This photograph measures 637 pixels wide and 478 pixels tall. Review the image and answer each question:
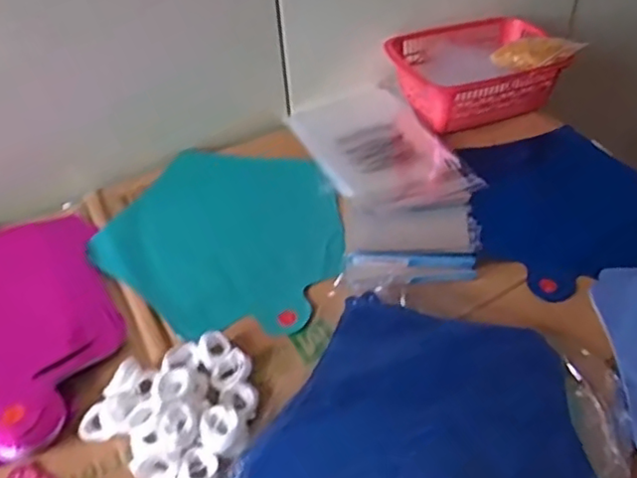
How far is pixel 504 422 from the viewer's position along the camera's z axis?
45.5 centimetres

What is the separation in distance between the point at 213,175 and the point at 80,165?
12.6 centimetres

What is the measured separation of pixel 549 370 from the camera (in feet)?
1.594

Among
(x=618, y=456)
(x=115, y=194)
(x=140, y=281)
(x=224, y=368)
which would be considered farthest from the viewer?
(x=115, y=194)

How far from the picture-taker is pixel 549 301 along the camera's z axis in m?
0.546

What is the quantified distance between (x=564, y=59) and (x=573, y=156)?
122mm

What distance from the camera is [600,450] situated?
1.476 ft

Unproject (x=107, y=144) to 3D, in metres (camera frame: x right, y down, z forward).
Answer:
(-0.212, -0.101, 0.694)

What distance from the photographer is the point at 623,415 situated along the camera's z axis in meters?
0.470

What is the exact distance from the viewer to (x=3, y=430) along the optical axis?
491mm

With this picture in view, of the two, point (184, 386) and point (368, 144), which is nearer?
point (184, 386)

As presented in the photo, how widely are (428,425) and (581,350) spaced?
0.155 metres

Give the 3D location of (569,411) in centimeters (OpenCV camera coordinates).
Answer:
(19.1, 13.1, 46.6)

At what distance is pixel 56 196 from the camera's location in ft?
2.257

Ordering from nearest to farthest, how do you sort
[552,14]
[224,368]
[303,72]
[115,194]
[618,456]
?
[618,456] < [224,368] < [115,194] < [303,72] < [552,14]

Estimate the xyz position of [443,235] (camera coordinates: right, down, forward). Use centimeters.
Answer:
(12.2, -0.4, 60.0)

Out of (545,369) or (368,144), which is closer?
(545,369)

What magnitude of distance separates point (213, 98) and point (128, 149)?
0.102 m

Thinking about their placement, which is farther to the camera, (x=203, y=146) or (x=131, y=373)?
(x=203, y=146)

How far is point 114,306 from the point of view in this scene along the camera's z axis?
23.04 inches

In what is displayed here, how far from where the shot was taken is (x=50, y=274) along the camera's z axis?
60.7 cm

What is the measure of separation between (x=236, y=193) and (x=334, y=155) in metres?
0.112

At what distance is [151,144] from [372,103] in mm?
269
